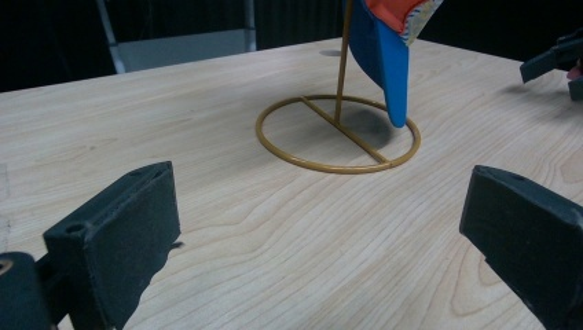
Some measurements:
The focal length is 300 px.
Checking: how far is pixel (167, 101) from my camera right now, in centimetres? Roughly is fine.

35 centimetres

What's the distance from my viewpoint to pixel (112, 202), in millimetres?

65 millimetres

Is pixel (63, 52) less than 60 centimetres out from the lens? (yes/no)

no

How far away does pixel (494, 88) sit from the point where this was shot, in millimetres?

407 millimetres

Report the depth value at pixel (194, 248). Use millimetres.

171 millimetres

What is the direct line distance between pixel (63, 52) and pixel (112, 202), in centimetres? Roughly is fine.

158 centimetres

